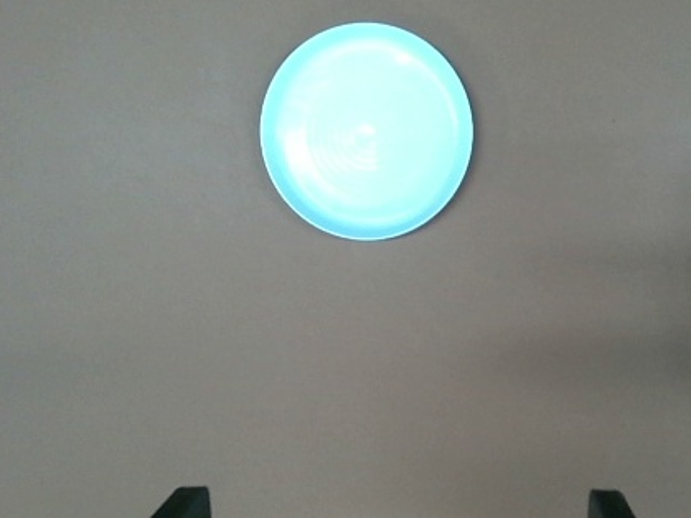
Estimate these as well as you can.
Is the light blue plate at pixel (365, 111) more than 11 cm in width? Yes.
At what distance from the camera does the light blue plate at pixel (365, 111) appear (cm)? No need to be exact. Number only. 57
